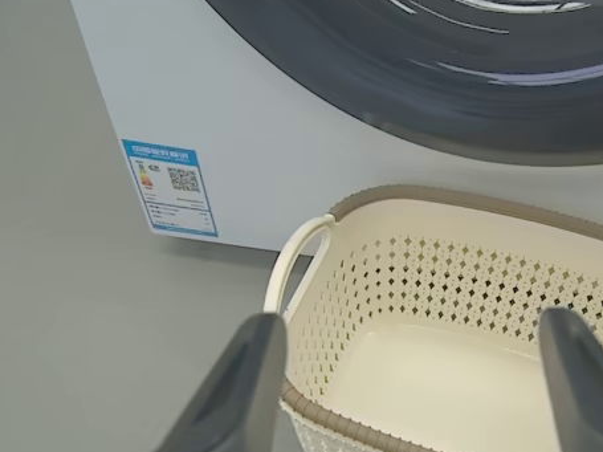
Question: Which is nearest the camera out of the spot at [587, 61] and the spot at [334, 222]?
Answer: spot at [587, 61]

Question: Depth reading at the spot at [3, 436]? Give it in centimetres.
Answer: 53.7

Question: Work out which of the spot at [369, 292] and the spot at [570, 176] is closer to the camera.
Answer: spot at [570, 176]

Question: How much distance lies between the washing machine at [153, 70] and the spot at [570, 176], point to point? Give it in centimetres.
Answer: 32.5

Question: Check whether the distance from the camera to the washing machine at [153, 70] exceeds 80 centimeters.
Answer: No

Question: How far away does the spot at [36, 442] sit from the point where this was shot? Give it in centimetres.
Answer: 53.1

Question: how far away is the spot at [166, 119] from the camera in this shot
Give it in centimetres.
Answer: 54.6

